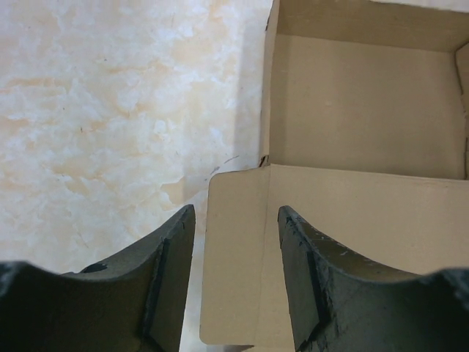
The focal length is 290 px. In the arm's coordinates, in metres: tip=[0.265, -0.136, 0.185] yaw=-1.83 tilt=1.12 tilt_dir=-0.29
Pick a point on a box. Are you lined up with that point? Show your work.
Box: pixel (363, 137)
Where the gripper would land if it went straight down: (234, 228)
Gap right in the image ≈ 0.157 m
Gap up in the image ≈ 0.112 m
Image right, in the arm's axes = (cos(yaw), sin(yaw)) = (cos(-1.83), sin(-1.83)) = (-0.256, -0.967)
Image up, in the arm's axes = (-sin(yaw), cos(yaw)) = (0.967, -0.256)
Move = gap right × image right + gap up × image up = 0.157 × (-0.256, -0.967) + 0.112 × (0.967, -0.256) = (0.068, -0.180) m
Target = tip + move = (0.265, -0.136) + (0.068, -0.180) = (0.333, -0.316) m
Distance to move = √(0.068² + (-0.180)²) = 0.192 m
Lined up (within 0.02 m)? 0.192 ≥ 0.02, so no
